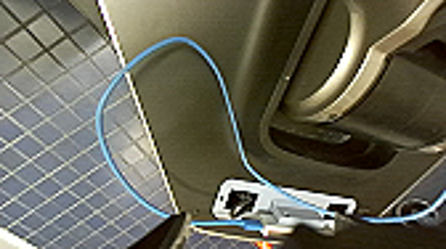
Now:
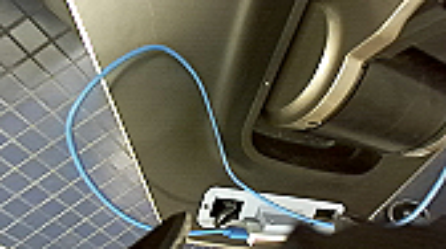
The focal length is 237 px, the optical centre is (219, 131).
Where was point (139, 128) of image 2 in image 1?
[160, 119]
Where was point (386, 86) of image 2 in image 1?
[407, 79]
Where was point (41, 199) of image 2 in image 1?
[54, 191]
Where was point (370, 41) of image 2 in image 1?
[396, 32]
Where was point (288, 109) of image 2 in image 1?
[309, 101]
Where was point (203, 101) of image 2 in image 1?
[221, 94]
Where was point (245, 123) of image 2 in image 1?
[264, 115]
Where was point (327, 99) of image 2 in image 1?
[349, 92]
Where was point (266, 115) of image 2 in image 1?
[285, 107]
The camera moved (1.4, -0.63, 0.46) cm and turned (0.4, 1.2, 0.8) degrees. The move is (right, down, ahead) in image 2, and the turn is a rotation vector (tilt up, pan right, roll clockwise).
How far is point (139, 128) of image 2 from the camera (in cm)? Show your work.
Match in image 1: (160, 119)
Lens distortion: small
Corrected for the turn = (160, 119) rotated by (-0.4, -1.2, -0.8) degrees = (155, 121)
Parallax in x = 155 - 139 = 16 px
Pixels from centre = 155 - 219 = -64 px
Depth = (focal length · move right - pixels from centre · move ahead) / parallax = (237 · 1.4 - (-64) · 0.46) / 16 = (331.8 - (-29.44)) / 16 = 361.24 / 16 = 22.6 cm
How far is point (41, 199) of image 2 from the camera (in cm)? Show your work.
Match in image 1: (54, 191)
Lens distortion: small
Corrected for the turn = (54, 191) rotated by (-0.4, -1.2, -0.8) degrees = (47, 196)
Parallax in x = 47 - 41 = 6 px, too small to triangulate
Depth ≈ 59.5 cm
